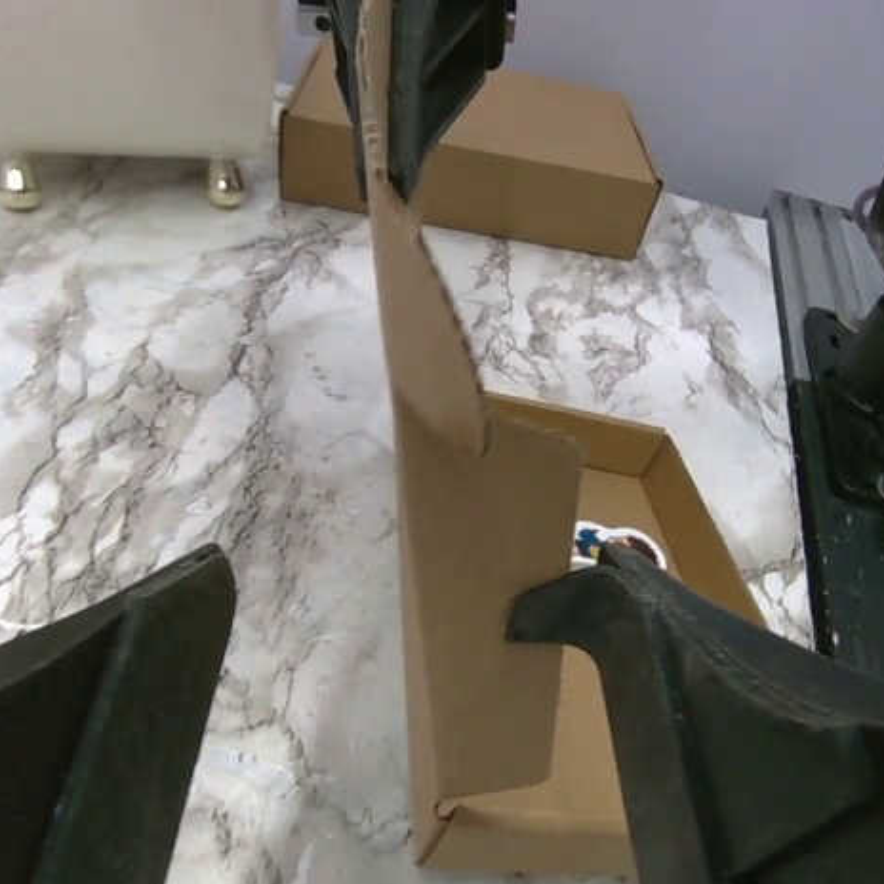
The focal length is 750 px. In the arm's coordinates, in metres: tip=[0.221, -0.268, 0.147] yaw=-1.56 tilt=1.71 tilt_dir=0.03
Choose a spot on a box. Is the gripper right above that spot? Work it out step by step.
Box: at (542, 162)
Spot straight below the gripper: (409, 560)
Error right in the picture: about 0.086 m
Error up in the picture: about 0.411 m
Picture right, in the arm's axes = (cos(yaw), sin(yaw)) = (cos(-1.56), sin(-1.56)) = (0.011, -1.000)
Picture up, in the arm's axes = (-sin(yaw), cos(yaw)) = (1.000, 0.011)
Move = error right * picture right + error up * picture up = 0.086 * (0.011, -1.000) + 0.411 * (1.000, 0.011) = (0.412, -0.081) m
Goal = tip + move = (0.221, -0.268) + (0.412, -0.081) = (0.633, -0.349) m
Length of the move = sqrt(0.412^2 + (-0.081)^2) = 0.420 m
Lined up (within 0.02 m)? 0.420 >= 0.02, so no
